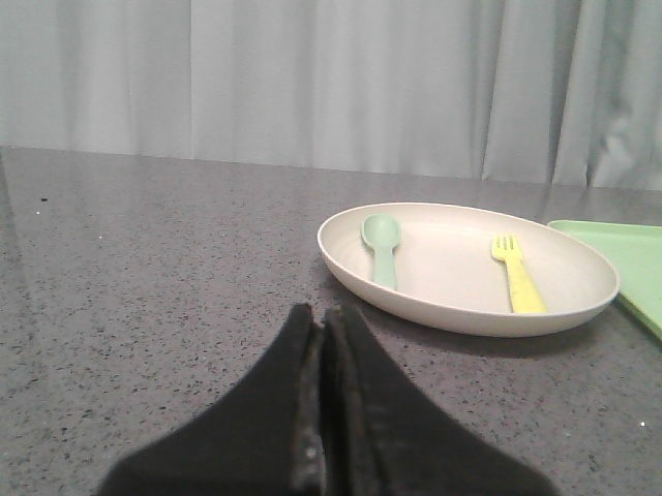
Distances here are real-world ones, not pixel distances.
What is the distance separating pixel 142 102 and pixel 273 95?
0.19m

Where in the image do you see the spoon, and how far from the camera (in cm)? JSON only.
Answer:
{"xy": [382, 248], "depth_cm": 43.0}

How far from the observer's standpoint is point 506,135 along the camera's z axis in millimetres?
755

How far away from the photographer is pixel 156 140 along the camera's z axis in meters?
0.77

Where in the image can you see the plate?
(352, 271)

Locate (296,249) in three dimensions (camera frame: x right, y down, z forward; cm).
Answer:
(-3.2, 2.2, 45.6)

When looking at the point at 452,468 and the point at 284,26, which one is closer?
the point at 452,468

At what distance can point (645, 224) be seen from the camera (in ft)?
1.99

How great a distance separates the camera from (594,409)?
27.0 cm

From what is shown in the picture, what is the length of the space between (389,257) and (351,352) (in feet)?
1.04

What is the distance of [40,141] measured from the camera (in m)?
0.77

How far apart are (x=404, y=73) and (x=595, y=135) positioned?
0.999 ft

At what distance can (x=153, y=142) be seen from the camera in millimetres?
768

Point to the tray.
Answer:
[621, 258]

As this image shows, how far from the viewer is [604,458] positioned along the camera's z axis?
0.24 meters

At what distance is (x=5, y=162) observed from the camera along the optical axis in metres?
0.68

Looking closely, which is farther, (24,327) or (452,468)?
(24,327)

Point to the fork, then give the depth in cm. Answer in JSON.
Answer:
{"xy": [517, 277], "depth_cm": 39.3}

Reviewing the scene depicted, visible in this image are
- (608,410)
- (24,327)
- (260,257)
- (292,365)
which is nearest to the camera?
(292,365)

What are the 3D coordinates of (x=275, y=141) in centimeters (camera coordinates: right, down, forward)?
(-8.5, -12.7, 76.8)

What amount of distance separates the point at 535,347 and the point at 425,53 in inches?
20.24
